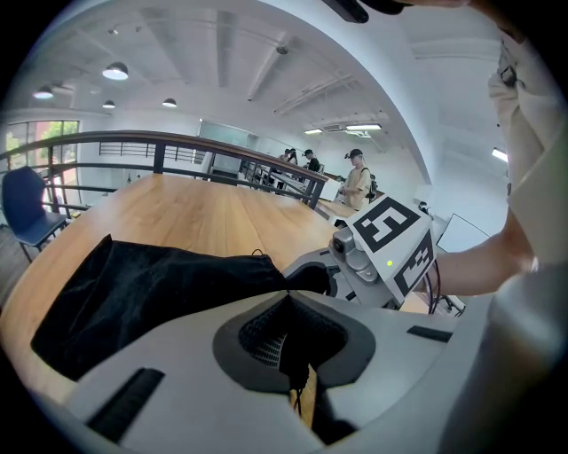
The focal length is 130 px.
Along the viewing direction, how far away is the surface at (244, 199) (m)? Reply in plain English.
Measured from the camera, the surface at (244, 199) is 0.620 meters away.
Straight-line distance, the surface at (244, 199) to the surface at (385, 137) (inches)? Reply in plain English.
A straight line from the surface at (244, 199) to the surface at (385, 137) would be 191.9 inches long.
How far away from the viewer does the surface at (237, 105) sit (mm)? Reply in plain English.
Along the camera's viewing axis, the surface at (237, 105) is 4039 millimeters out.
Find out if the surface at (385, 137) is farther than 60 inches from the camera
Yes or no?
yes
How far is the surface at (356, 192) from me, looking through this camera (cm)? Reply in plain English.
From the lens, the surface at (356, 192) is about 183.1 centimeters away.
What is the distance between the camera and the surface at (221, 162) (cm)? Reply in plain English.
The surface at (221, 162) is at a depth of 526.6 centimeters.
